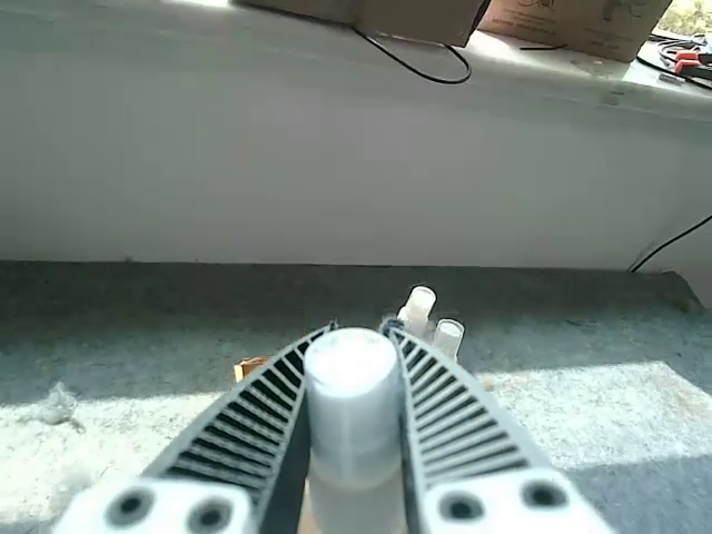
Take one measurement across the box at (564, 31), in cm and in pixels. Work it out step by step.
Actual size ~ 15.3 cm
Endpoints: (492, 31), (650, 31)
Size in the image = 650 - 492 = 158 px
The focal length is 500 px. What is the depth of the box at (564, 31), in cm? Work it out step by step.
Distance from the camera = focal length * actual size / size in the image = 500 * 15.3 / 158 = 48.4 cm
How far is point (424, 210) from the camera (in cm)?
56.0
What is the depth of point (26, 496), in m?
0.330
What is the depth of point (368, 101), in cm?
45.2
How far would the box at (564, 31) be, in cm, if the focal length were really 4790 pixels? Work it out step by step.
Distance from the camera = focal length * actual size / size in the image = 4790 * 15.3 / 158 = 463.8 cm
